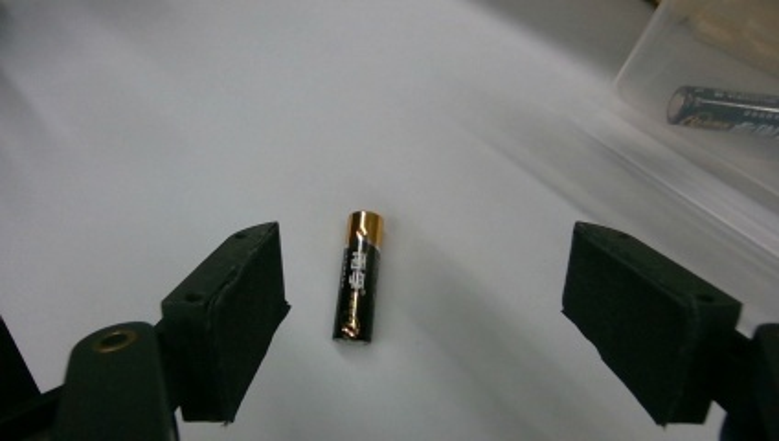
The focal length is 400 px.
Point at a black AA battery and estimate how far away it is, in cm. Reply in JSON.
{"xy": [704, 107], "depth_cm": 13.4}
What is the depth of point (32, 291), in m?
0.17
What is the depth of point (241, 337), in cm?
7.4
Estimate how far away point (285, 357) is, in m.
0.15
